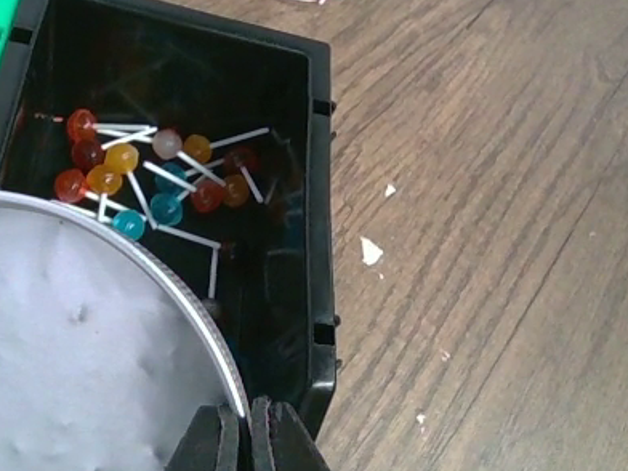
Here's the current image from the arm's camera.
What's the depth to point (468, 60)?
Roughly 40.9 cm.
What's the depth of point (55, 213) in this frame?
Close to 9.0 cm.
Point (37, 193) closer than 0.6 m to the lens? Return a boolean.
True
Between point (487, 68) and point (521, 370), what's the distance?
Approximately 19.6 cm.
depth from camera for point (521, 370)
Close to 31.8 cm.
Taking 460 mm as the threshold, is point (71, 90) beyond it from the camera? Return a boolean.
False
